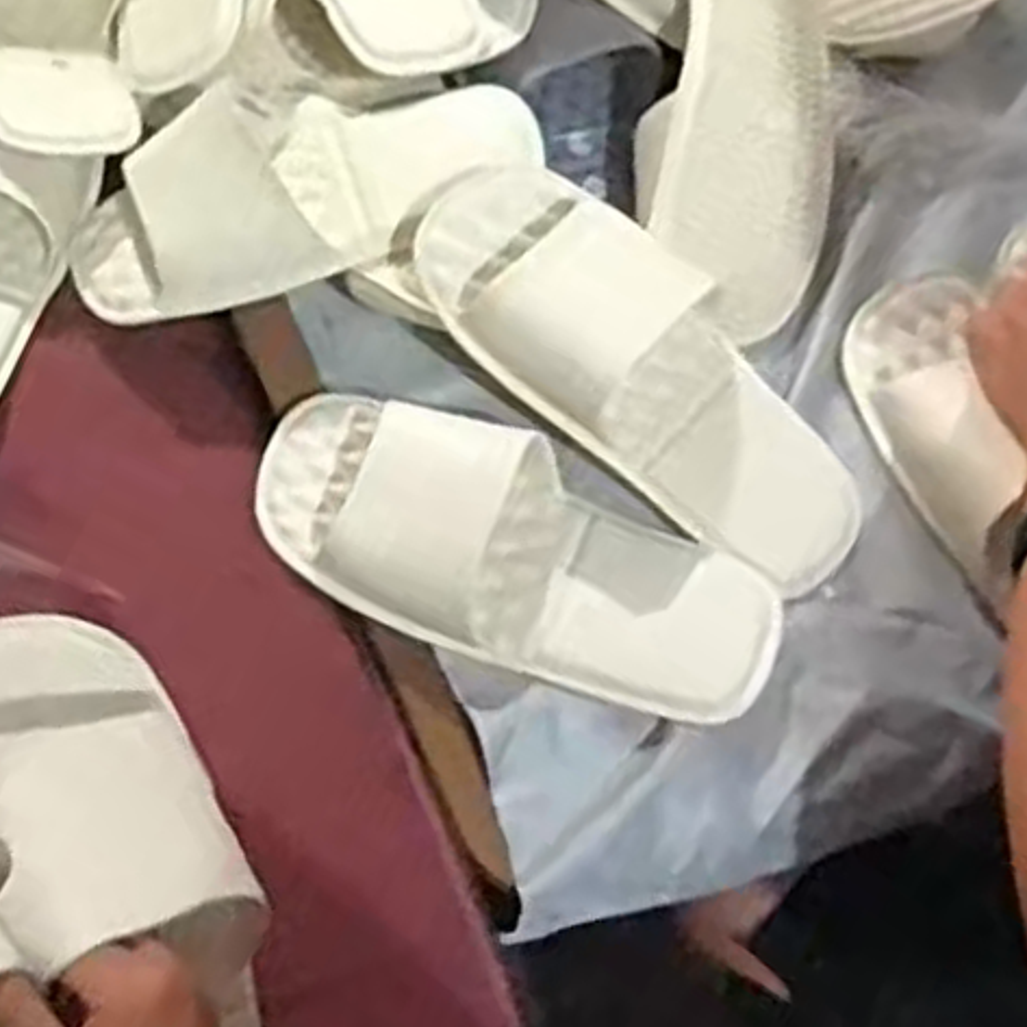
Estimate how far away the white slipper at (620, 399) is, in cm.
63.4
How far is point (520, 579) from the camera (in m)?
0.597
